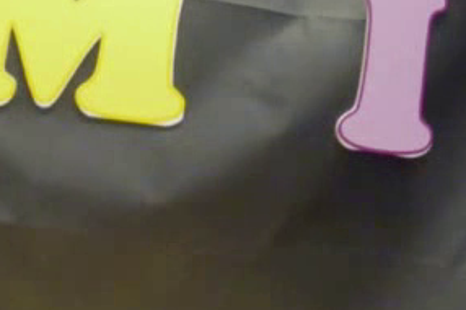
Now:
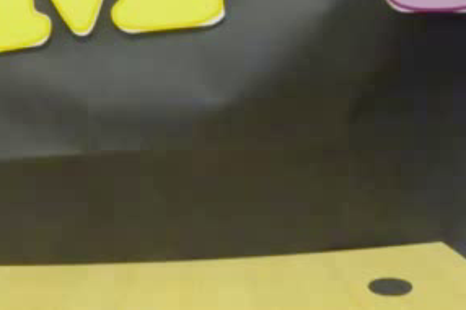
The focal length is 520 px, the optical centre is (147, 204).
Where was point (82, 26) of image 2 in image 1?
[44, 98]
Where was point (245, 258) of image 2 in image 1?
out of view
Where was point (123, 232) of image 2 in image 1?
[31, 302]
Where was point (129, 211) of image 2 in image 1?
[43, 284]
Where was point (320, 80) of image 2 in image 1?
[254, 195]
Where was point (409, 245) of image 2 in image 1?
out of view
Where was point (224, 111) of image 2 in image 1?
[156, 208]
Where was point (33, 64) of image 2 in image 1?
out of view
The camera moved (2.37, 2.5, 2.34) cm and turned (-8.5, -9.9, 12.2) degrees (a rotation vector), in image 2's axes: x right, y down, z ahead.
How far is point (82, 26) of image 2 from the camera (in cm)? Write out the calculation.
Match in image 1: (44, 98)
Lens distortion: too large to triangulate
Depth ≈ 70.9 cm
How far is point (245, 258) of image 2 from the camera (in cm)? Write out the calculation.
Match in image 1: out of view, so can't triangulate
Depth ≈ 75.4 cm
